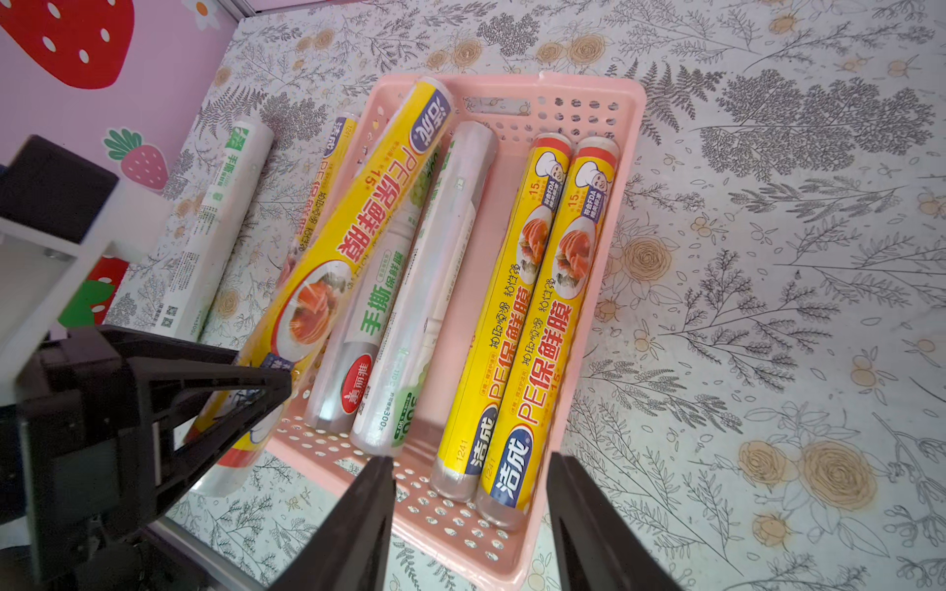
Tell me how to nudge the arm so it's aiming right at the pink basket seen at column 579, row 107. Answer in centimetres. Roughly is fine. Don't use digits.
right nine centimetres / up nine centimetres
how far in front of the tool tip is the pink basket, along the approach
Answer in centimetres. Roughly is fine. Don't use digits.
twenty-six centimetres
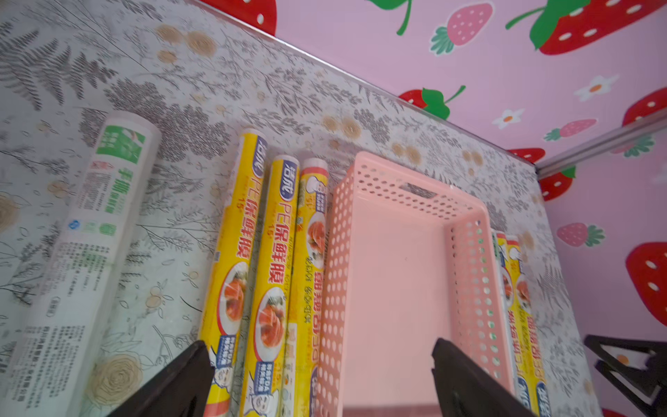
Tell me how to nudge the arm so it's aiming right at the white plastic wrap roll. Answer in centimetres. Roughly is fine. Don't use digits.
left twenty centimetres / down seven centimetres
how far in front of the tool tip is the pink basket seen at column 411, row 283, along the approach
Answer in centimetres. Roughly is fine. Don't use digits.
twenty-two centimetres
